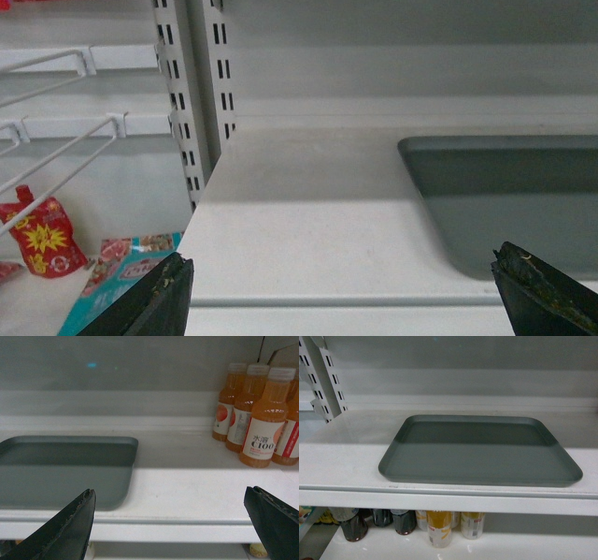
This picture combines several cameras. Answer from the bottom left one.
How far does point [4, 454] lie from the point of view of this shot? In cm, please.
45.1 cm
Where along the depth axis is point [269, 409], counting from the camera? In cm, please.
36.1 cm
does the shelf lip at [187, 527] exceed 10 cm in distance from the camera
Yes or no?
yes
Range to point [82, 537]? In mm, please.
85 mm
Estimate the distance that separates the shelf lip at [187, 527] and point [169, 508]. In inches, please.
1.6 in
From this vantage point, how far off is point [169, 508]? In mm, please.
302 mm
